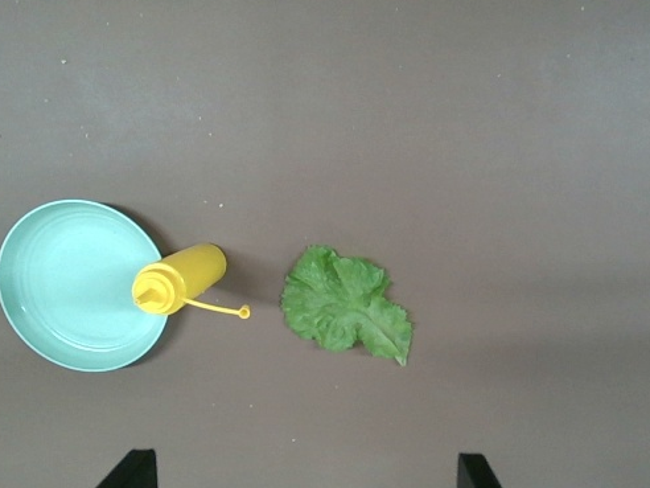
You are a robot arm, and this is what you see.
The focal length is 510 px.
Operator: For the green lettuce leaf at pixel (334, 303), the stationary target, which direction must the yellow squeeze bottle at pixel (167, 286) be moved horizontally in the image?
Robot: Right
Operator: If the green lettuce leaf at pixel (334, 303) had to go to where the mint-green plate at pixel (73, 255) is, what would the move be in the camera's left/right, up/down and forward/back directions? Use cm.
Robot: Left by 29.9 cm / up by 5.4 cm / forward by 0.8 cm
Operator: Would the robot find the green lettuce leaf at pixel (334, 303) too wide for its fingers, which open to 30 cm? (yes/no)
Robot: No
